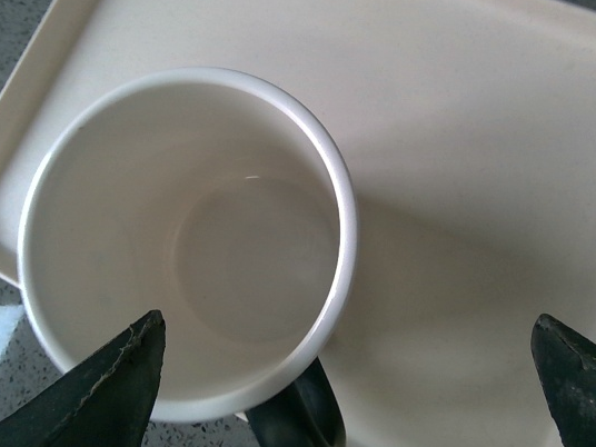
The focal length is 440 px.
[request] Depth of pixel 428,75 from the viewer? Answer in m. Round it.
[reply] 0.21 m
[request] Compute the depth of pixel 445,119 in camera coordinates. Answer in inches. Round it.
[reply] 8 in
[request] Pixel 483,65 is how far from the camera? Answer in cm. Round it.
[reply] 20 cm
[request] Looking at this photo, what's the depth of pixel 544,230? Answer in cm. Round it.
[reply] 19 cm
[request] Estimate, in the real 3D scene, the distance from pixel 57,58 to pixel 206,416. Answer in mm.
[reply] 215 mm
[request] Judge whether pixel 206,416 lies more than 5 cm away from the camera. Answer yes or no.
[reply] yes
